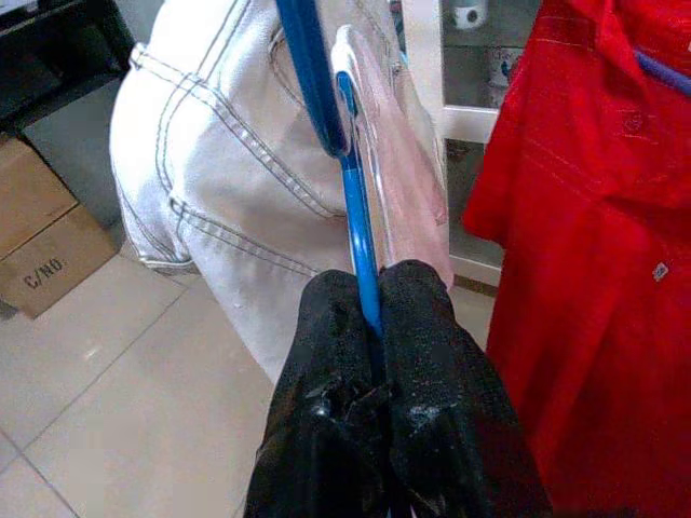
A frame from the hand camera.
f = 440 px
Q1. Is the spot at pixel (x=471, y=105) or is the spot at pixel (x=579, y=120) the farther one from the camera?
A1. spot at pixel (x=471, y=105)

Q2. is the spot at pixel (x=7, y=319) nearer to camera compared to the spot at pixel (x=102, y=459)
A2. No

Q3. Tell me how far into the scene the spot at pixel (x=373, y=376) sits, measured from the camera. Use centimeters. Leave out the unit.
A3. 7

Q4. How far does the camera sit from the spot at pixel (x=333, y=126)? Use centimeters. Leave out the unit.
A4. 8

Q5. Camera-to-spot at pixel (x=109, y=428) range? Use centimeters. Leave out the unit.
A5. 97

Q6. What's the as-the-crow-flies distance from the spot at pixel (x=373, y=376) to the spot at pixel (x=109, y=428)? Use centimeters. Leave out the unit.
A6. 112

